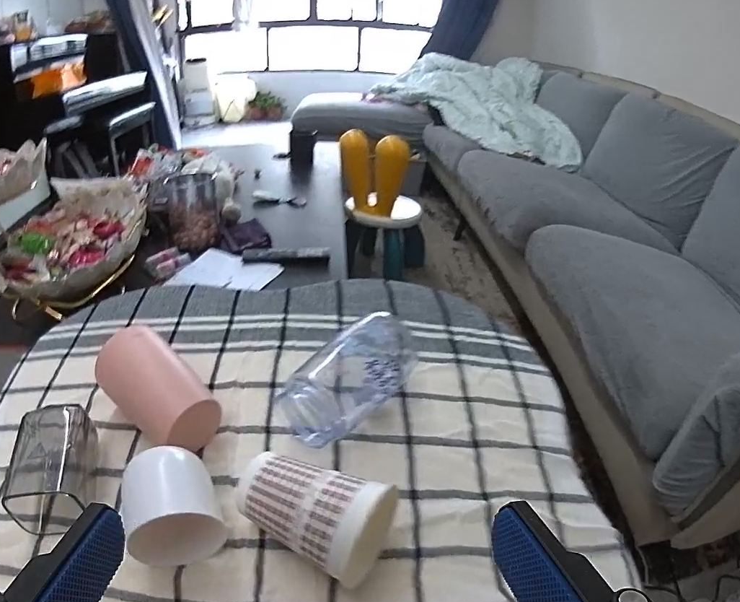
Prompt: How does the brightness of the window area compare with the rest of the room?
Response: The window area is overexposed and appears much brighter than the rest of the room.

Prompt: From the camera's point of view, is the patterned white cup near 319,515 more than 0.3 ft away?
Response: yes

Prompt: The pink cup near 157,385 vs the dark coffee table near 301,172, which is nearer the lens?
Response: the pink cup

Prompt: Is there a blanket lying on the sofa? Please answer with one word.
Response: Yes

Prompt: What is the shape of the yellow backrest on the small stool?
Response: Like a pair of rabbit ears

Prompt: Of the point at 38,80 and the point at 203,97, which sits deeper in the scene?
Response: The point at 203,97 is further.

